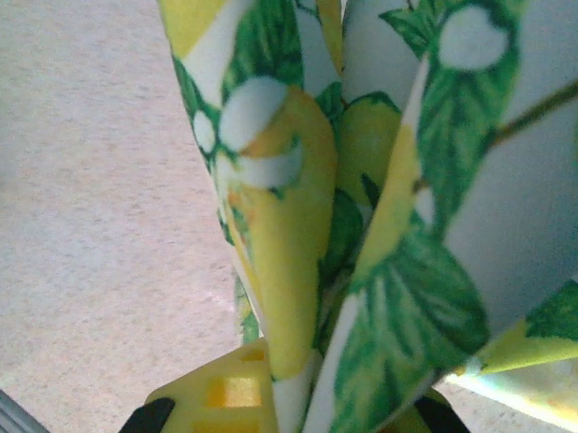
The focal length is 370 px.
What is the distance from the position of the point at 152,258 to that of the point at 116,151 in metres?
0.107

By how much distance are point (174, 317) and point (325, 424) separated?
31.1 cm

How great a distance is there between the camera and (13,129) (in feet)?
1.337

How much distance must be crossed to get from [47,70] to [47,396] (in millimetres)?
392

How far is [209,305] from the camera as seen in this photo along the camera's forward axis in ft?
1.043

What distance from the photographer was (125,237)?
35.2 cm

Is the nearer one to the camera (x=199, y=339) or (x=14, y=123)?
(x=199, y=339)

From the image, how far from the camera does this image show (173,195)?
319mm

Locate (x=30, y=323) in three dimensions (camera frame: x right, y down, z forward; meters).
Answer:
(-0.322, 0.133, 0.448)

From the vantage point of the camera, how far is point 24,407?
482 millimetres

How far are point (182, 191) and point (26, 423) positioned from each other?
17.09 inches

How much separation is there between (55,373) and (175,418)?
0.493 m

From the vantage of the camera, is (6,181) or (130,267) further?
(6,181)

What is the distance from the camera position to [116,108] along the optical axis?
0.334 metres

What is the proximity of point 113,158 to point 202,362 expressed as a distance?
20.8 centimetres

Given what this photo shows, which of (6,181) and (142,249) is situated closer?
(142,249)

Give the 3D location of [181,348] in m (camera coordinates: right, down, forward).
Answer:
(-0.100, 0.124, 0.340)

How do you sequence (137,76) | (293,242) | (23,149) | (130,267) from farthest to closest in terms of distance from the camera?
(23,149)
(130,267)
(137,76)
(293,242)

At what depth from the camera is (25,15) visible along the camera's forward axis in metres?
0.371

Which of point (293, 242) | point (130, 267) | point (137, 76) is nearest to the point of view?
point (293, 242)

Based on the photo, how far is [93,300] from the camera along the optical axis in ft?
1.270

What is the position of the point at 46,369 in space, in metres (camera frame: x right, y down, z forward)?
(-0.303, 0.191, 0.448)

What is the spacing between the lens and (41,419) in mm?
468
